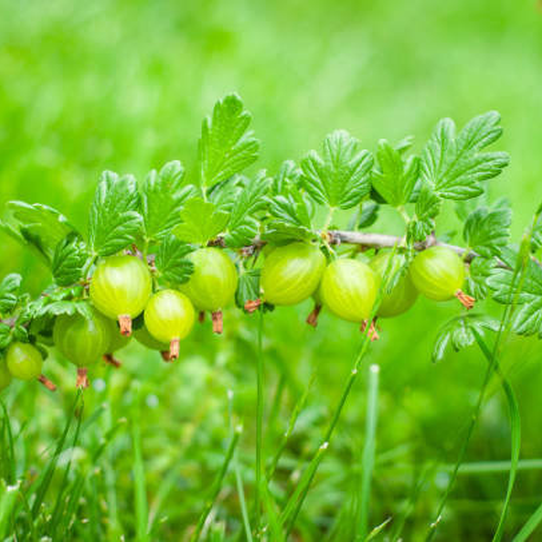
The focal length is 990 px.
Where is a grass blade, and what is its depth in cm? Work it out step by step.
Pixel: (367, 454)
Endpoints: (362, 538), (375, 365)
Size in the image = √((375 − 362)² + (538 − 365)²) = 173 px
Real size ≈ 4.6 cm
Distance from the camera = focal length × real size / size in the image = 990 × 4.6 / 173 = 26.3 cm
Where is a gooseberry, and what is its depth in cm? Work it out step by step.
Pixel: (211, 283)
Endpoints: (208, 247), (215, 333)
Size in the image = √((215 − 208)² + (333 − 247)²) = 86 px
Real size ≈ 2.2 cm
Distance from the camera = focal length × real size / size in the image = 990 × 2.2 / 86 = 25.3 cm
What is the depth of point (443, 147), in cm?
26.8
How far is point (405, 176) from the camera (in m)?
0.26
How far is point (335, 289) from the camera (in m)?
0.26
